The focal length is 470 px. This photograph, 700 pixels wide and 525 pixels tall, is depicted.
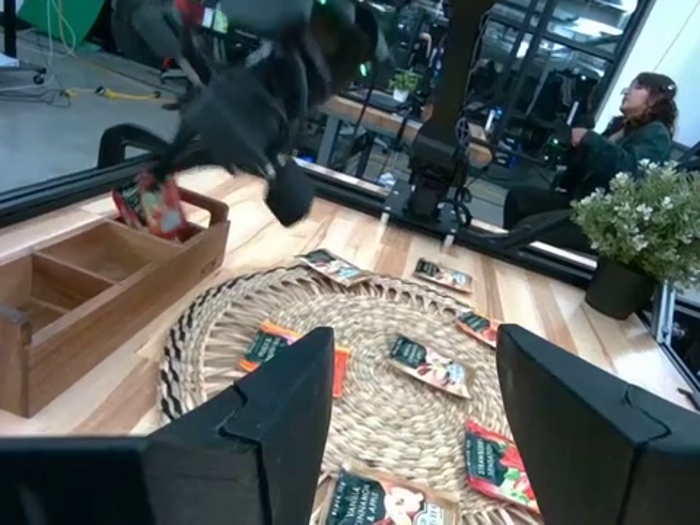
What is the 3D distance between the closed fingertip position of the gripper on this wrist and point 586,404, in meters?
0.046

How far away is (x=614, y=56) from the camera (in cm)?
273.2

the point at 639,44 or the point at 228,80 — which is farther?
the point at 639,44

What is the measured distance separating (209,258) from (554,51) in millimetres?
3105

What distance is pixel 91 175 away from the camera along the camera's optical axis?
537 mm

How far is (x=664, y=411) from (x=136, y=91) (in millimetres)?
4398

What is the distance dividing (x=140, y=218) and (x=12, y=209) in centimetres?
12.3

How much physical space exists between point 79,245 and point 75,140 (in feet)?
9.138

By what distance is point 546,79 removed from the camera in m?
2.921

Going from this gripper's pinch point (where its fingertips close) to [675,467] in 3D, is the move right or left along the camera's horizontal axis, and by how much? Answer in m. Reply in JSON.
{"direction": "right", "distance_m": 0.020}

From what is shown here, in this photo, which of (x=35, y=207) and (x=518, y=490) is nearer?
(x=518, y=490)

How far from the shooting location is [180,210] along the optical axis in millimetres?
421

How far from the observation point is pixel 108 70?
13.178ft

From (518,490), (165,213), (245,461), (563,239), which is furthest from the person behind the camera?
(563,239)

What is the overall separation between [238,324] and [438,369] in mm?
171

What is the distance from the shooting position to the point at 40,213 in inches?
17.96

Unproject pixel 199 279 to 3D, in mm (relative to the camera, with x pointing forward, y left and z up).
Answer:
(433, 135, -15)

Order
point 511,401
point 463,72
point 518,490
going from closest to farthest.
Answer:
point 511,401, point 518,490, point 463,72

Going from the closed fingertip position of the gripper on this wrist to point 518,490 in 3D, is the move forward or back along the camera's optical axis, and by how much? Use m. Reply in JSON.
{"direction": "forward", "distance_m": 0.199}

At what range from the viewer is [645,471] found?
55 mm

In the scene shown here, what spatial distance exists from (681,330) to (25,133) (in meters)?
3.058

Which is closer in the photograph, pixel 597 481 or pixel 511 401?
pixel 597 481

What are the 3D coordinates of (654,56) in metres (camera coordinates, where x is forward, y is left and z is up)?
(2.624, -1.761, 1.196)

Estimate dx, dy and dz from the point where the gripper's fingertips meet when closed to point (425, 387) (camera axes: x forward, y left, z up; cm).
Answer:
(27.1, -4.5, -8.1)

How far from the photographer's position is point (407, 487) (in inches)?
11.32

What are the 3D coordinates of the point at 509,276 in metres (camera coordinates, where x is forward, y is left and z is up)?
(0.671, -0.231, -0.020)

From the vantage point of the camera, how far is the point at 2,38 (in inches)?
133.42
